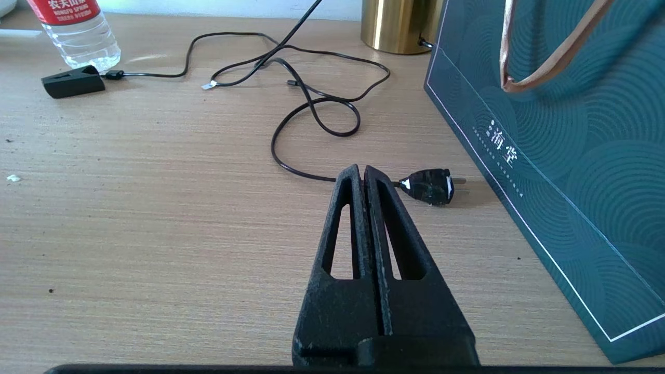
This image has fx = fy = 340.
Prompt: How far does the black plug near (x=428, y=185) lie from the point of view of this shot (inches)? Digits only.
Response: 11.4

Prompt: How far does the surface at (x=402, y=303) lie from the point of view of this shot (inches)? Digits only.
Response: 2.9

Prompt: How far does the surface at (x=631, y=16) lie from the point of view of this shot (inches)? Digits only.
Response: 6.8

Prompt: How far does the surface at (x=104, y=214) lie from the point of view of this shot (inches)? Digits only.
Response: 11.2

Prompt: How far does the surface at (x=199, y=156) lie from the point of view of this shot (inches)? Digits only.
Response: 13.2

